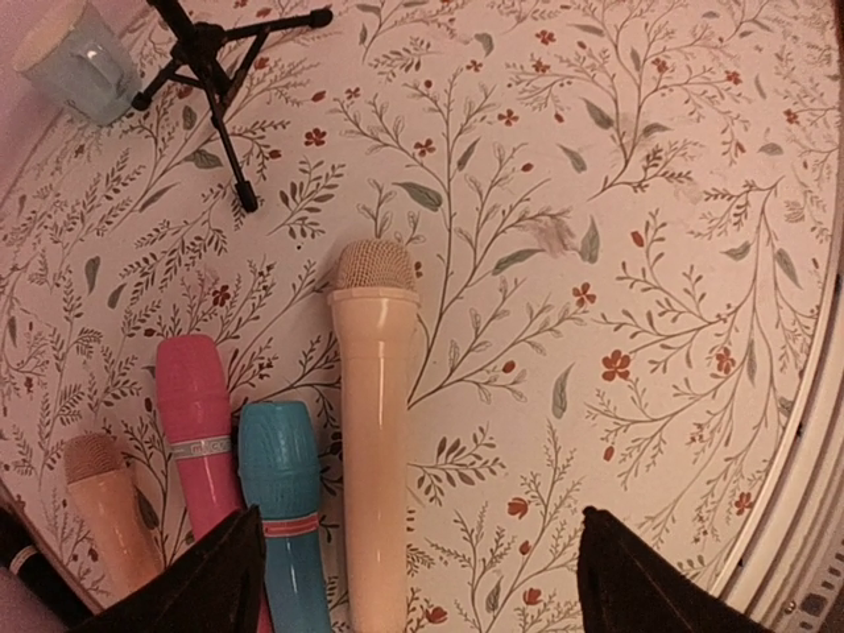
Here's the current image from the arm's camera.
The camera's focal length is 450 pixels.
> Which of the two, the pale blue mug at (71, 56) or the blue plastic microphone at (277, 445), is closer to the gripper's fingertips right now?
the blue plastic microphone
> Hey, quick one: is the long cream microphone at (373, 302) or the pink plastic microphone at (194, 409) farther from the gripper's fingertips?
the pink plastic microphone
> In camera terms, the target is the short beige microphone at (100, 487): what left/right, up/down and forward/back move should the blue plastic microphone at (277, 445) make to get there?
left by 125 millimeters, down by 42 millimeters, forward by 4 millimeters
